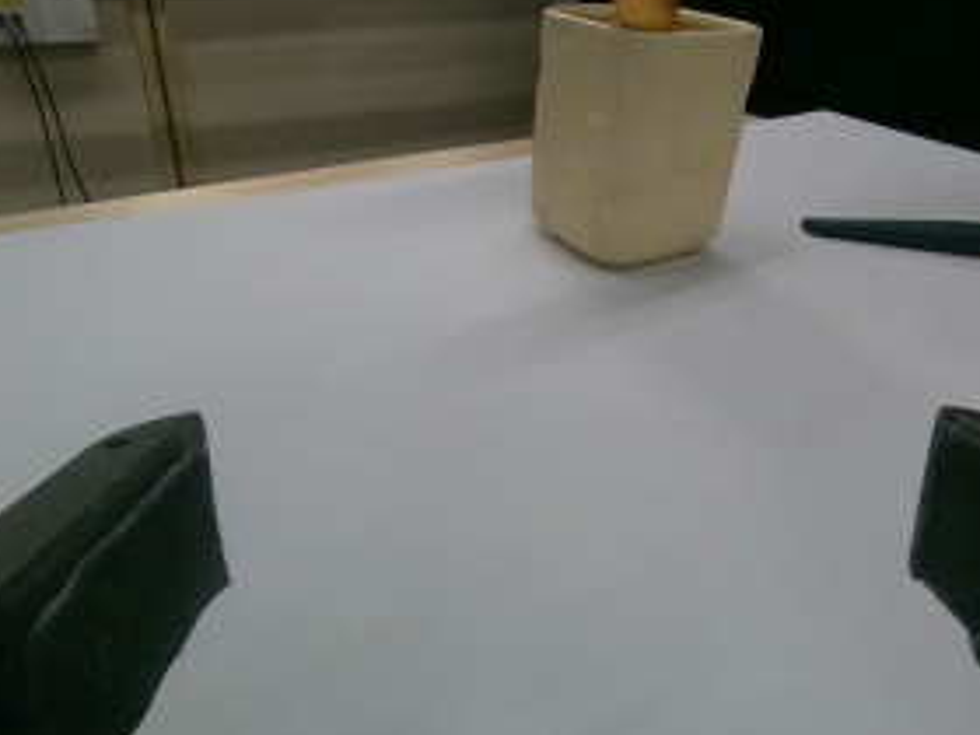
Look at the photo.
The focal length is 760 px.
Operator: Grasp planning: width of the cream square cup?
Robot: Around 95 mm.
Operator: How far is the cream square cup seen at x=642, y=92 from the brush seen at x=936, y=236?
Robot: Around 204 mm.
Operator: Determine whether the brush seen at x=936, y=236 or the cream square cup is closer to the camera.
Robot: The cream square cup.
